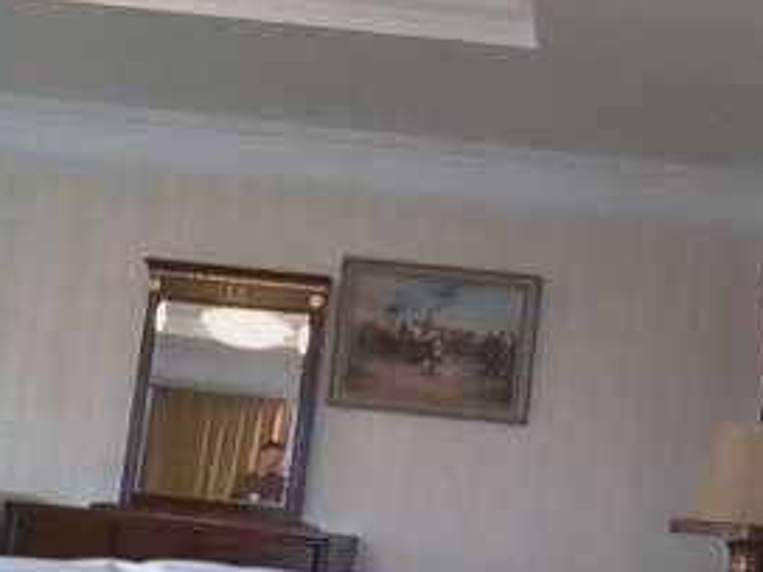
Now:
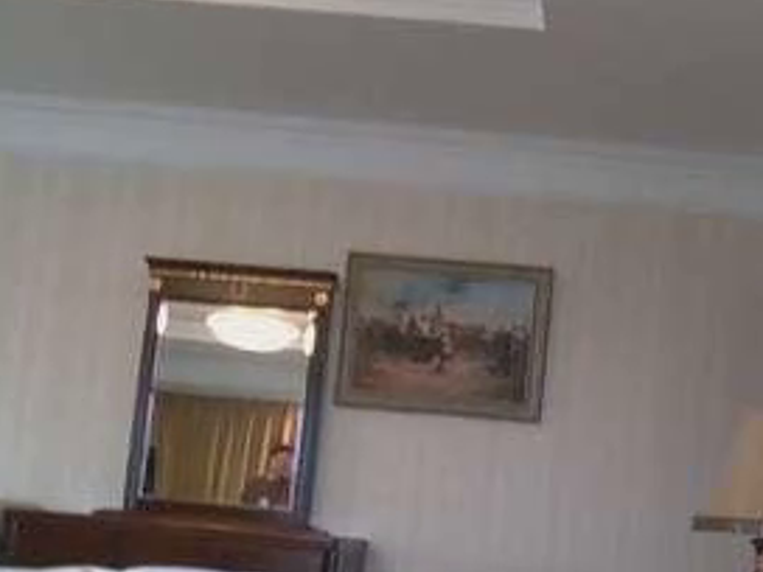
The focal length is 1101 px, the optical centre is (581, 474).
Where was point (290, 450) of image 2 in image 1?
[281, 446]
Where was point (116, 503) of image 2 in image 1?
[113, 497]
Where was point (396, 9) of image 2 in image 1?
[394, 26]
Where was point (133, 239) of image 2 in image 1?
[133, 241]
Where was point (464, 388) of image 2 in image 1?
[453, 390]
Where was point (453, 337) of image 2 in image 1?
[443, 341]
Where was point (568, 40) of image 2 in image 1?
[560, 59]
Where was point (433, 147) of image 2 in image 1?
[427, 156]
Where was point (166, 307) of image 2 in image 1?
[165, 306]
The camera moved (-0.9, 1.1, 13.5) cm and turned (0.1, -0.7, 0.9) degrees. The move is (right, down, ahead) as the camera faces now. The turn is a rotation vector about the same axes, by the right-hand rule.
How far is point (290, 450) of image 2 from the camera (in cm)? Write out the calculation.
In image 1: (281, 446)
Lens distortion: small
Corrected for the turn = (281, 446) rotated by (-0.1, 0.7, -0.9) degrees = (295, 453)
Shift in x = 295 - 290 = 5 px, too small to triangulate
Depth by eye ≈ 407.3 cm
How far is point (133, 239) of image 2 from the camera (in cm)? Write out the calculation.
In image 1: (133, 241)
Lens distortion: small
Corrected for the turn = (133, 241) rotated by (-0.1, 0.7, -0.9) degrees = (145, 251)
Shift in x = 145 - 133 = 12 px
Pixels from centre = 145 - 581 = -436 px
Depth = (focal length * move right - pixels from centre * move ahead) / shift = (1101 * (-0.9) - (-436) * 13.5) / 12 = (-990.9 - (-5886)) / 12 = 4895.1 / 12 = 407.9 cm
